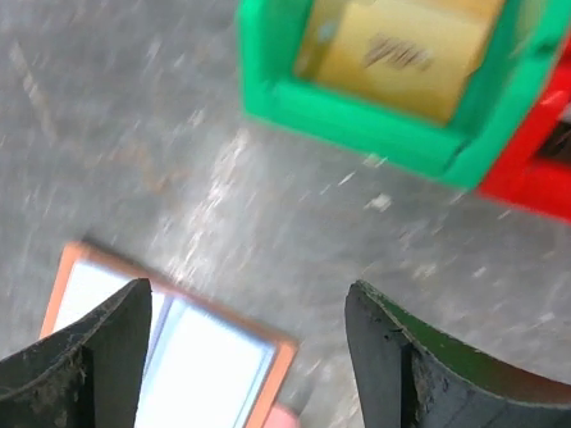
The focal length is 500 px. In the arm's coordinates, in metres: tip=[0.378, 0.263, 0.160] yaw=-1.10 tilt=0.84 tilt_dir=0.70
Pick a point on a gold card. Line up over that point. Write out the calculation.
Gold card: at (397, 51)
Where the gripper would land: (311, 242)
Offset right in the picture ≈ 0.047 m
Offset up in the picture ≈ 0.101 m
Picture right, in the arm's axes = (cos(yaw), sin(yaw)) = (cos(-1.10), sin(-1.10)) = (0.454, -0.891)
Picture up, in the arm's axes = (-sin(yaw), cos(yaw)) = (0.891, 0.454)
Move = offset right × picture right + offset up × picture up = 0.047 × (0.454, -0.891) + 0.101 × (0.891, 0.454) = (0.111, 0.004) m
Goal = tip + move = (0.378, 0.263) + (0.111, 0.004) = (0.489, 0.267) m
Length of the move = √(0.111² + 0.004²) = 0.111 m
Lined up before the move (within 0.02 m)? 0.111 ≥ 0.02, so no
